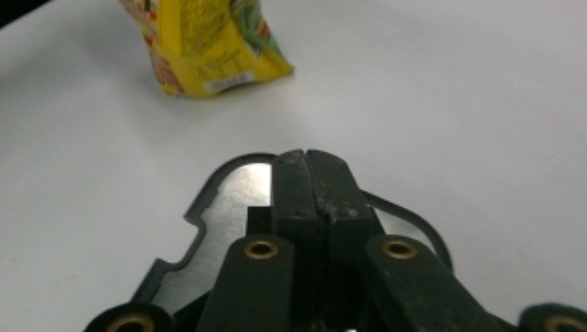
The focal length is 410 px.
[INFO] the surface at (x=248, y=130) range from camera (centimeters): 27
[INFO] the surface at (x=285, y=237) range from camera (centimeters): 8
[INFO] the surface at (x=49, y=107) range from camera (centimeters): 32
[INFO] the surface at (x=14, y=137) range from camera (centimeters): 31
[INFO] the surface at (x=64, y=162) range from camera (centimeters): 28
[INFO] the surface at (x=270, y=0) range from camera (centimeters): 34
